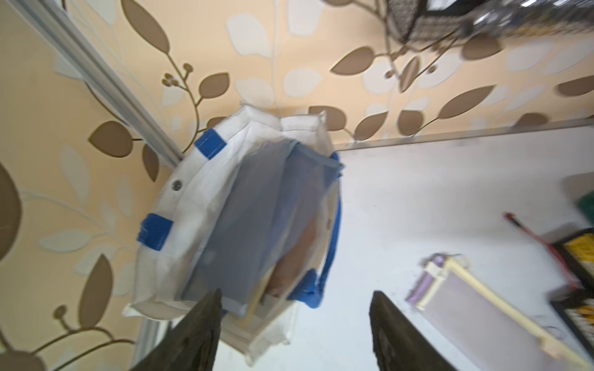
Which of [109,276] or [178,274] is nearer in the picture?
[178,274]

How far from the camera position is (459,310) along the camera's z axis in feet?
1.241

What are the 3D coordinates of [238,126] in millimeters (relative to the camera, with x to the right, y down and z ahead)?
(-94, -89, 336)

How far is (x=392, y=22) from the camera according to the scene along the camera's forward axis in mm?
349

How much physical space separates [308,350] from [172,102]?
544mm

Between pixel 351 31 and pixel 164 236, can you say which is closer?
pixel 164 236

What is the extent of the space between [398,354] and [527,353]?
48.9cm

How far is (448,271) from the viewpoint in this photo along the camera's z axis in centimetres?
40.9

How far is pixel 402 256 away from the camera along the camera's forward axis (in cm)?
42.9

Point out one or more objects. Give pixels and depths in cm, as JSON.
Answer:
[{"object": "white canvas bag", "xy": [179, 198], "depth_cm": 30.1}, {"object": "grey-blue pencil pouch", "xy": [257, 225], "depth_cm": 28.1}]

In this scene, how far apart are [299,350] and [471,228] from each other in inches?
16.69

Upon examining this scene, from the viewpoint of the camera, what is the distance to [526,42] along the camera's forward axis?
394 millimetres

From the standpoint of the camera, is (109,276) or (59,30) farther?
(109,276)

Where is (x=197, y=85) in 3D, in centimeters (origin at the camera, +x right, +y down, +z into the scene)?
(-20.2, -19.0, 42.4)

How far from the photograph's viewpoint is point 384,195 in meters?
0.495

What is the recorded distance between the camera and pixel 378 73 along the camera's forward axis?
1.397 ft

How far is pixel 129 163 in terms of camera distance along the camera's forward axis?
0.452 m

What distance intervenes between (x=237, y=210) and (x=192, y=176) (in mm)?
85
